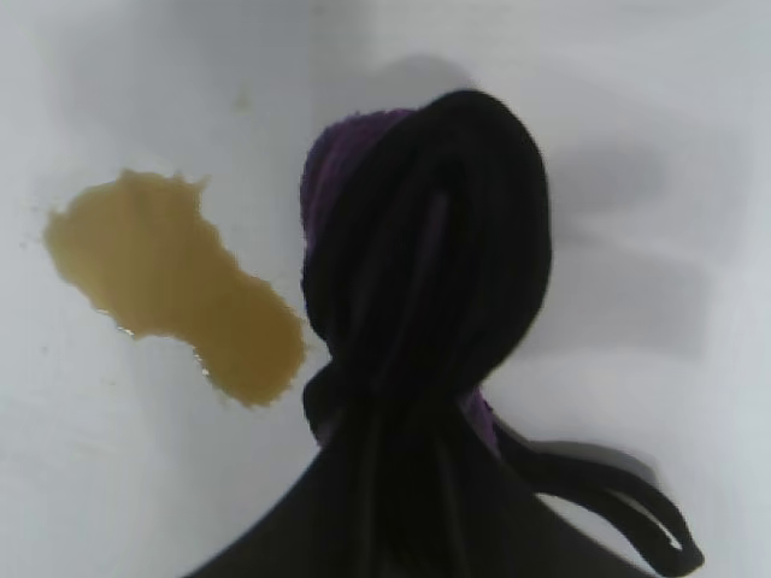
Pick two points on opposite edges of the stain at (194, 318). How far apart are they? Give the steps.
Actual span: about 8.4 cm
Opposite edges: (104, 184), (253, 405)
Apparent span = sqrt((253 - 104)^2 + (405 - 184)^2) = 267 px
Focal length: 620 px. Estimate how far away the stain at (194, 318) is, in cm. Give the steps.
Depth = focal length * actual span / apparent span = 620 * 8.4 / 267 = 19.5 cm
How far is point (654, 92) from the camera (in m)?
0.14
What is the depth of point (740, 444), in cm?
15.1
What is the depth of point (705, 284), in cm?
14.6
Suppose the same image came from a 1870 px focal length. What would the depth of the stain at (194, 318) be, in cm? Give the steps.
Depth = focal length * actual span / apparent span = 1870 * 8.4 / 267 = 58.8 cm
